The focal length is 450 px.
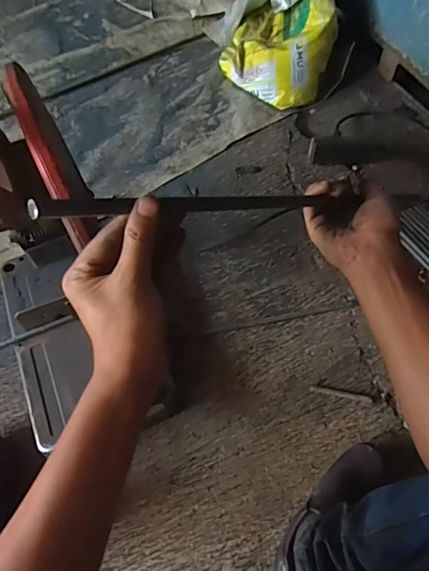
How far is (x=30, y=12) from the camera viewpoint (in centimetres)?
165.7

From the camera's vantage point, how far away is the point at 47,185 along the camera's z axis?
0.542 m

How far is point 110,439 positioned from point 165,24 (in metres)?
1.623

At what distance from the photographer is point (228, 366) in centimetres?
88.0

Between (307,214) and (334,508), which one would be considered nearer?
(307,214)

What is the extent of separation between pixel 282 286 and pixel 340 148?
0.463 meters

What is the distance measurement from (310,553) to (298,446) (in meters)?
0.228

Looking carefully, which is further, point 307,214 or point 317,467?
point 317,467

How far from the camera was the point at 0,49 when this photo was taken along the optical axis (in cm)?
153.2

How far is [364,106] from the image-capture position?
4.434 feet

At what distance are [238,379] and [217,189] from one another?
0.522 m

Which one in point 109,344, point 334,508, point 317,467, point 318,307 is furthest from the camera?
point 318,307

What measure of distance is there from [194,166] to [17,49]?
0.817 m

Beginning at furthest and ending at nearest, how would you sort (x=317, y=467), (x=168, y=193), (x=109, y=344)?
(x=168, y=193)
(x=317, y=467)
(x=109, y=344)

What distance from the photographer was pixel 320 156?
118.9cm

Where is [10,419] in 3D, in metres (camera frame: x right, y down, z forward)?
(-0.392, 0.259, 0.852)

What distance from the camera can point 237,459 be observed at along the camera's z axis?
2.560ft

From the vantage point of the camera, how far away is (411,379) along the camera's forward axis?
15.24 inches

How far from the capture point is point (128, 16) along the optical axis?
1.615m

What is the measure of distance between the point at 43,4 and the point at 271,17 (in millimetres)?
883

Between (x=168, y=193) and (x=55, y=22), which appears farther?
(x=55, y=22)

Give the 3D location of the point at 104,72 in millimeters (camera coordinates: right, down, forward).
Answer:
(-353, -684, 1483)

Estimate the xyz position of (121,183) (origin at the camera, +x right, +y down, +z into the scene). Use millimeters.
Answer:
(-242, -263, 1183)
